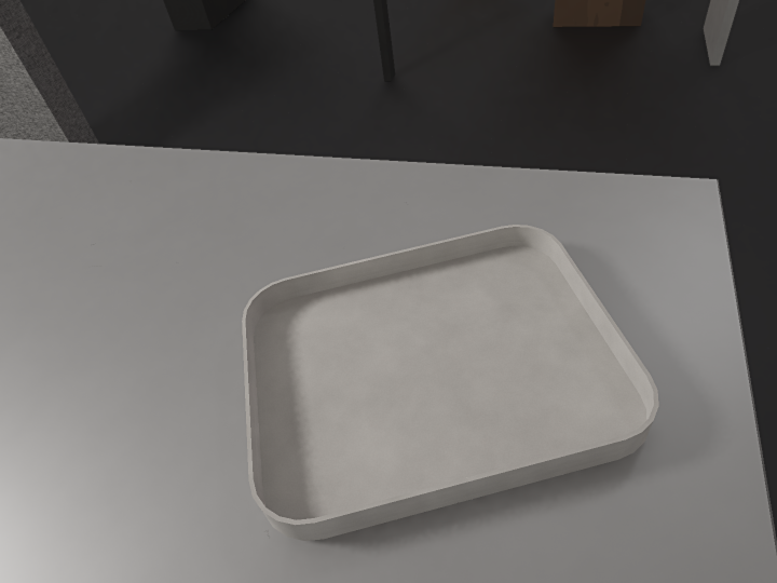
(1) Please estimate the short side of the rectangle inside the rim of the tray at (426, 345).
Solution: Roughly 8.1 in.
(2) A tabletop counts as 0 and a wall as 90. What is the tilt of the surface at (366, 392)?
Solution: Roughly 0°.
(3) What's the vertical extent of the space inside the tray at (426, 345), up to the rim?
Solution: Roughly 0.9 in.
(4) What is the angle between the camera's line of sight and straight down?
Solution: Roughly 45°.
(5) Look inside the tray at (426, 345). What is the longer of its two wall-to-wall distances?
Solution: Roughly 10.2 in.
